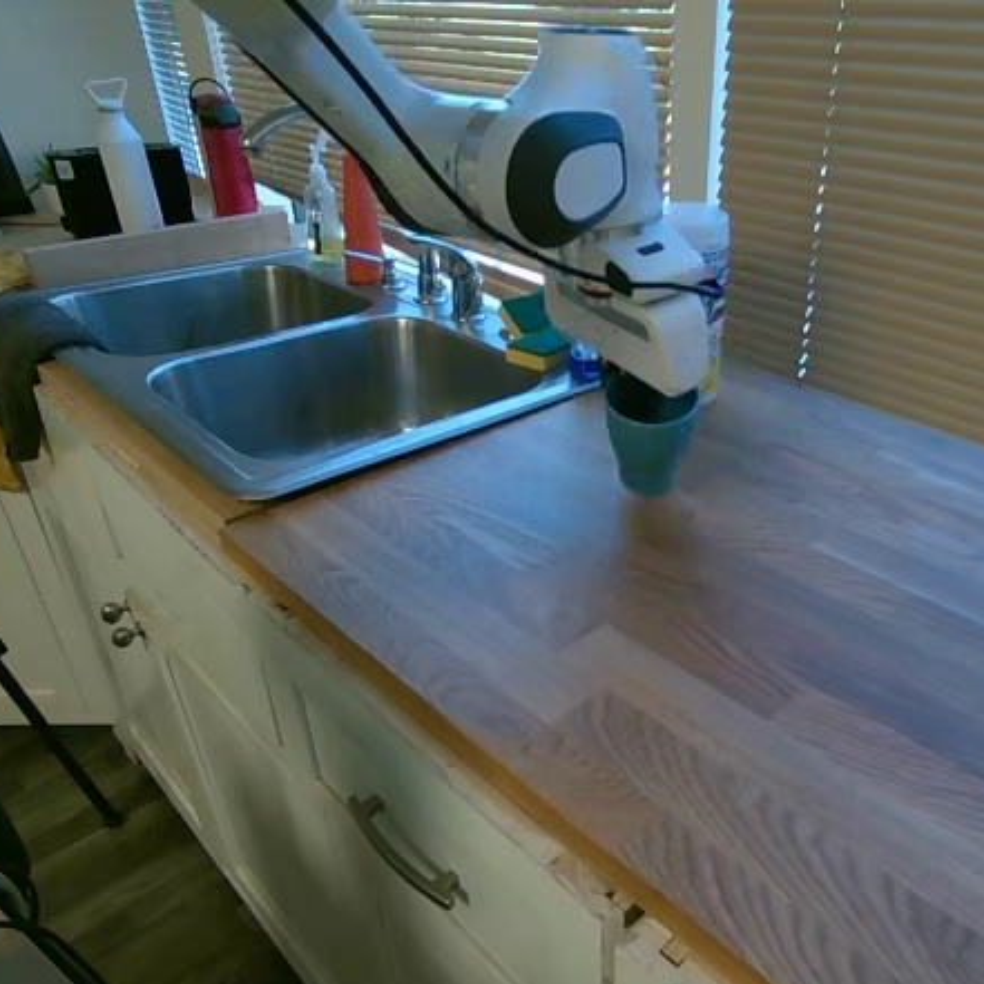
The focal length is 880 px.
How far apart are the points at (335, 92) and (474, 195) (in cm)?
10.2
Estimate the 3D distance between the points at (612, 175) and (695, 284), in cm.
10.5
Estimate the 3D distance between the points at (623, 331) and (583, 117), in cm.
18.0
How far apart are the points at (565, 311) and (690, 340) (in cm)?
16.7
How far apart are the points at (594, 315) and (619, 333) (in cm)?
3.7
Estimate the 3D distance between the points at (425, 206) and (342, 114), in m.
0.08
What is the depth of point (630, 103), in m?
0.61
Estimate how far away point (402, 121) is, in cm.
60.3
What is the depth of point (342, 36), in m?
0.54
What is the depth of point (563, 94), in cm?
57.4
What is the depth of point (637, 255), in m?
0.66
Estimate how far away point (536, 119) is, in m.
0.56
